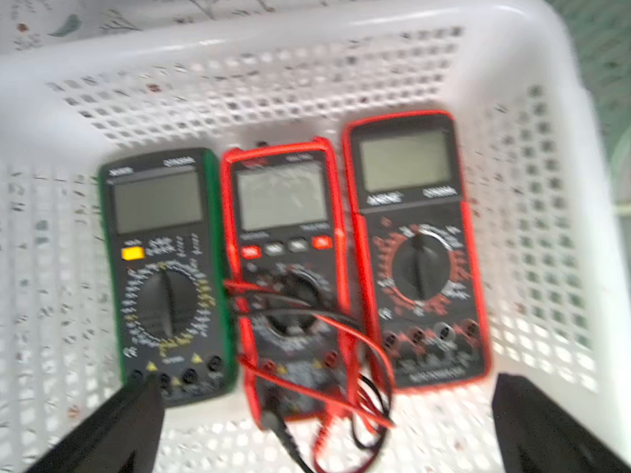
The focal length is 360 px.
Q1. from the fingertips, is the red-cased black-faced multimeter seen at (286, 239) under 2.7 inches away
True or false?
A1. false

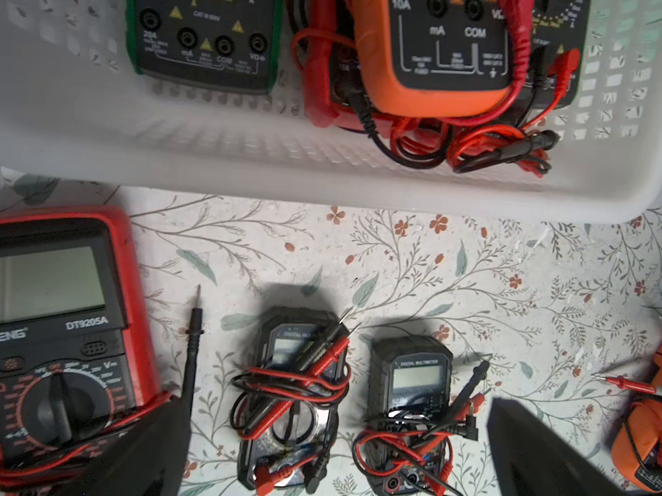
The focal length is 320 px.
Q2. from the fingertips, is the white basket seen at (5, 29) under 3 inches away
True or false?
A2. false

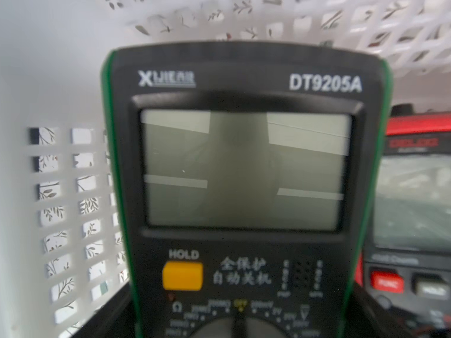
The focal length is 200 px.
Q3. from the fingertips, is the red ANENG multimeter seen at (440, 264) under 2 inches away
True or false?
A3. false

